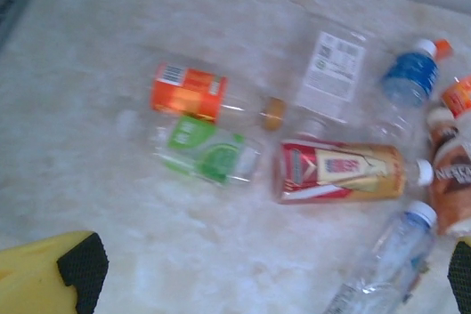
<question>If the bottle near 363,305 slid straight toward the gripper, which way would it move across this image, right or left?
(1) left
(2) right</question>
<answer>(1)</answer>
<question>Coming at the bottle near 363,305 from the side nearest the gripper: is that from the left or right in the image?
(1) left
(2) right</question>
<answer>(1)</answer>
